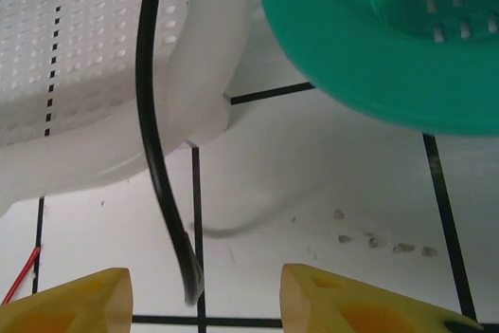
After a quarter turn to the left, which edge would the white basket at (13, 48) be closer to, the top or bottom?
bottom

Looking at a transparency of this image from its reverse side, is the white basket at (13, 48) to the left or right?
right

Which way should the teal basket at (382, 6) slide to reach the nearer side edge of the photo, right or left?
right

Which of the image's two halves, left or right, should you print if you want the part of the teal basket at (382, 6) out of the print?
left

